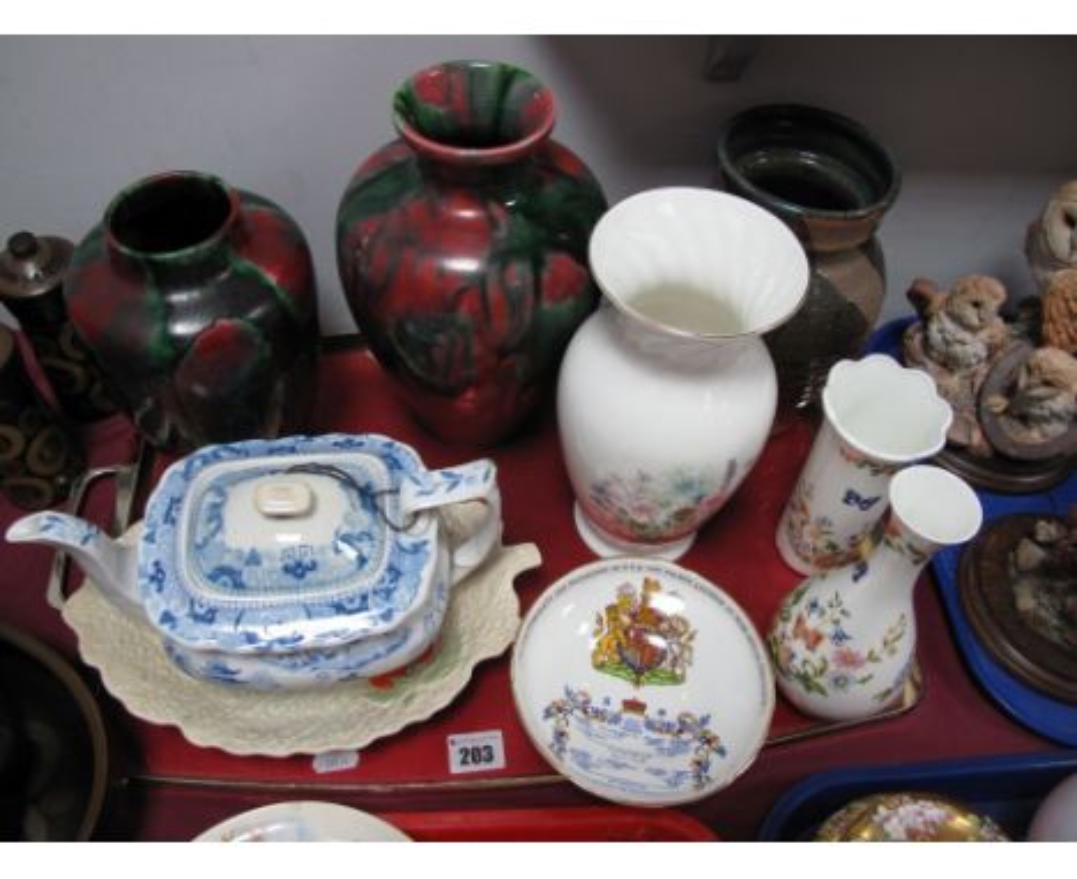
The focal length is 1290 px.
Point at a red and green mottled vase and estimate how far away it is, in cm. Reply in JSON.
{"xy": [470, 247], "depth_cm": 69.1}
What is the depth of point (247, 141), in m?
0.82
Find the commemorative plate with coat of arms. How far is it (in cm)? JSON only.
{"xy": [643, 682], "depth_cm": 75.0}
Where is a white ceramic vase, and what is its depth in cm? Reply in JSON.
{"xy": [673, 364], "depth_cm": 68.1}
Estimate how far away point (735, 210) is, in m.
0.72
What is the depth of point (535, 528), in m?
0.82
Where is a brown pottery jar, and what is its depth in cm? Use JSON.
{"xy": [825, 224], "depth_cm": 73.0}
